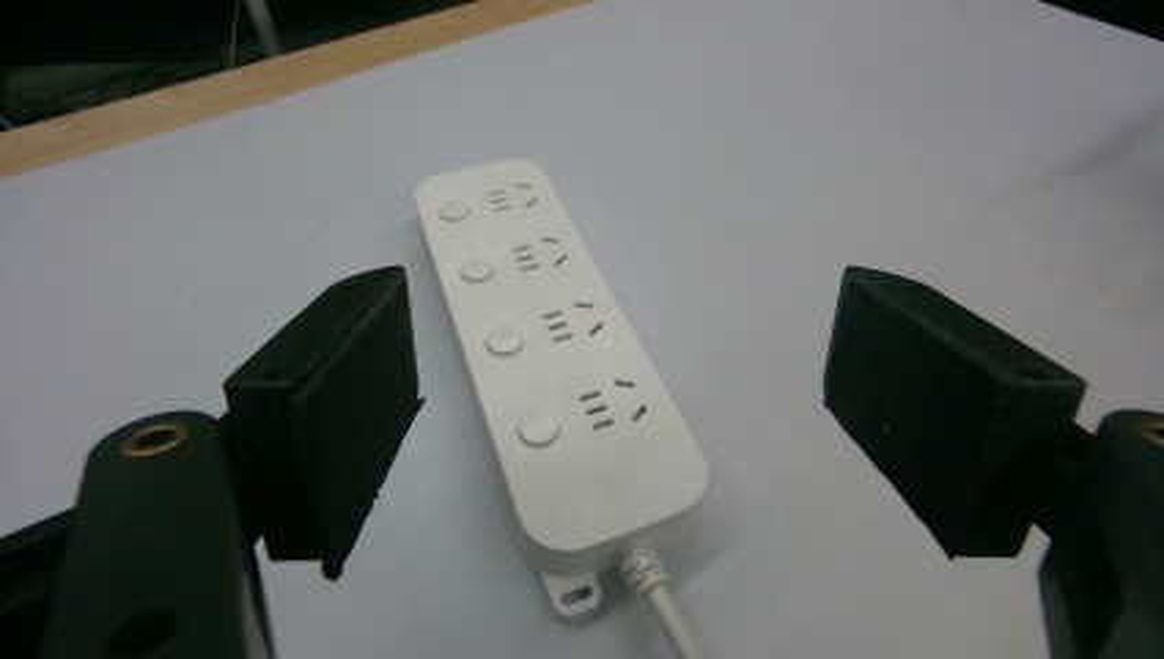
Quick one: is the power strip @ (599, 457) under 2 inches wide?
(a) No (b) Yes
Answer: a
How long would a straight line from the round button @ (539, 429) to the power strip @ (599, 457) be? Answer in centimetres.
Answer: 2.3 centimetres
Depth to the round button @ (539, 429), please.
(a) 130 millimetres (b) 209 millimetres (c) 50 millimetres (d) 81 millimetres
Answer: b
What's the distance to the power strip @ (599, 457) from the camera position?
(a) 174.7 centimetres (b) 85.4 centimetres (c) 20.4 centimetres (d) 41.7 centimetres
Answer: c
